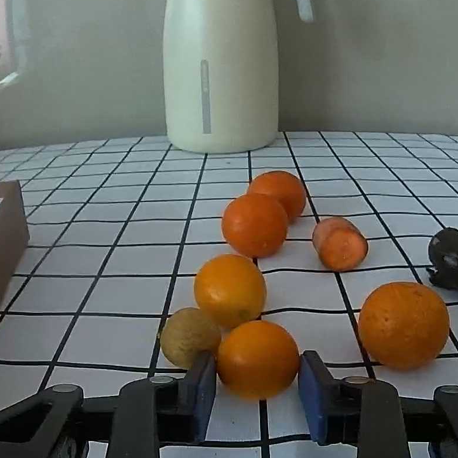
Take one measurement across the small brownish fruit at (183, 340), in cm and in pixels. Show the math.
Physical size ≈ 2.5 cm
Endpoints: (164, 356), (211, 318)
Size in pixels = √((211 - 164)² + (356 - 318)²) = 60 px
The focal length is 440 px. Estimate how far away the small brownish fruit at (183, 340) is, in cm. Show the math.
Distance = focal length · physical size / size in pixels = 440 · 2.5 / 60 = 18.3 cm
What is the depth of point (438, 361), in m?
0.184
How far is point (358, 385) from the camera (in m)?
0.100
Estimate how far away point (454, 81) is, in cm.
56.9
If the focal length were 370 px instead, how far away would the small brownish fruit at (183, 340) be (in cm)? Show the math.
Distance = focal length · physical size / size in pixels = 370 · 2.5 / 60 = 15.4 cm
